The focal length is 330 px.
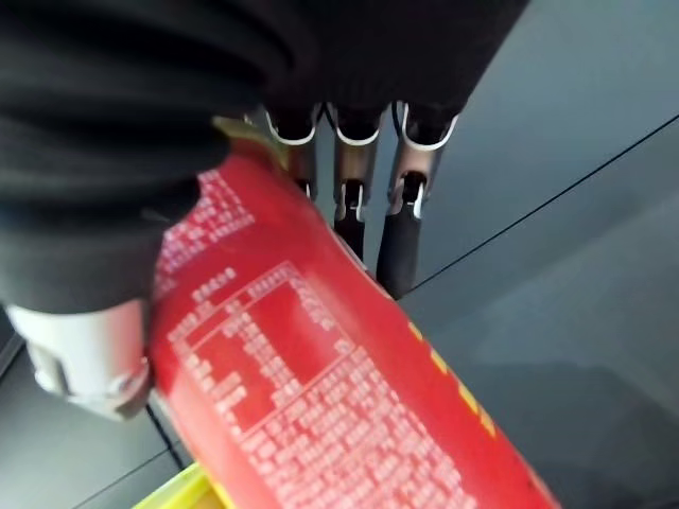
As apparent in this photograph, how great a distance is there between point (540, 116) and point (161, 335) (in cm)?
28.5

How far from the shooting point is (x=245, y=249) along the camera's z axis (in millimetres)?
86

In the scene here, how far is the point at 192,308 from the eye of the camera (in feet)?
0.269

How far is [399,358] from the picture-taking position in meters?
0.084

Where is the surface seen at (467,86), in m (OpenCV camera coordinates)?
(0.031, -0.040, 0.073)

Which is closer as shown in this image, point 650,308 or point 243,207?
point 243,207

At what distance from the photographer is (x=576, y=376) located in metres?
0.250

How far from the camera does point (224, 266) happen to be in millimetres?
85

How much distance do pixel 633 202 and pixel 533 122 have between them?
0.283ft

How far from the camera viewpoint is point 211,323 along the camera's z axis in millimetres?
81

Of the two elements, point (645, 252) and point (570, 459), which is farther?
point (570, 459)

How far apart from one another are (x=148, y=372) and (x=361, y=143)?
9.9 cm

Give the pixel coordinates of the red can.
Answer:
(318, 404)

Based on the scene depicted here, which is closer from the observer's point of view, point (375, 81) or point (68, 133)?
point (68, 133)

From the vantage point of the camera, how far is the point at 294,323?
82mm

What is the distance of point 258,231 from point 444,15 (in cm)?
5.9

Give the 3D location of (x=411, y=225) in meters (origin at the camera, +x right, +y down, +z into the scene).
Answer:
(0.032, -0.017, 0.122)

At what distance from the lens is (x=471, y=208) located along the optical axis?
26.6 cm
